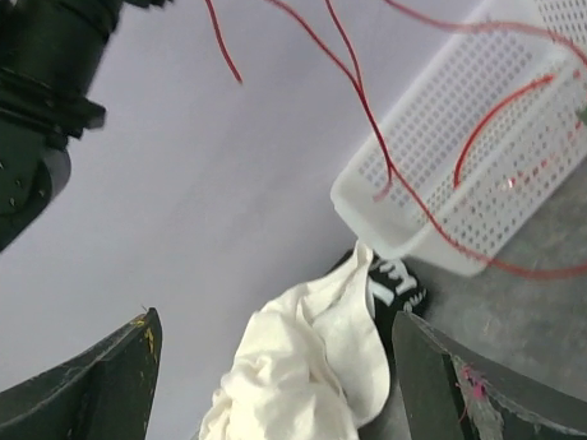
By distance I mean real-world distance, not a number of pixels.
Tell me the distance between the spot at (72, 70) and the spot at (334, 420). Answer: Measured in 3D, the distance from the spot at (72, 70) to the spot at (334, 420) is 36.8 cm.
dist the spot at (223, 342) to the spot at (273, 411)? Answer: The distance of the spot at (223, 342) from the spot at (273, 411) is about 30.0 cm.
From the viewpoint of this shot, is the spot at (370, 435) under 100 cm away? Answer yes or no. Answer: yes
